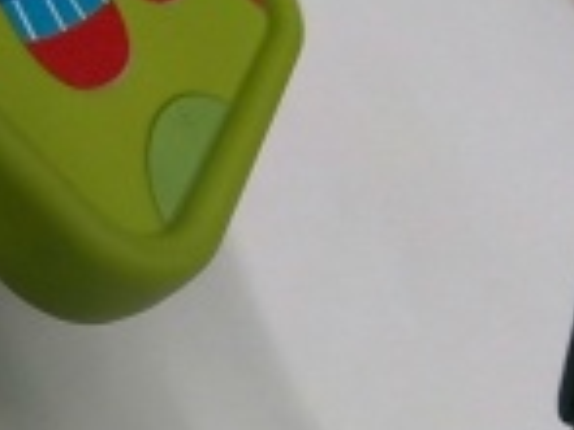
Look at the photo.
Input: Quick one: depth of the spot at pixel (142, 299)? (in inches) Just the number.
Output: 3.4
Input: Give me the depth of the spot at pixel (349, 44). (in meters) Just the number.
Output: 0.250
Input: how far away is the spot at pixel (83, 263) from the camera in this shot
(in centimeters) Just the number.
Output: 8.1
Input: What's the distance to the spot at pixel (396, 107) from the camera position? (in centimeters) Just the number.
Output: 25.3
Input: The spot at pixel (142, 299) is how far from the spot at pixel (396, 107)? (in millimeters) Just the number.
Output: 178
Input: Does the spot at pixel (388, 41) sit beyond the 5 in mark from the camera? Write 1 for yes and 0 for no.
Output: 1
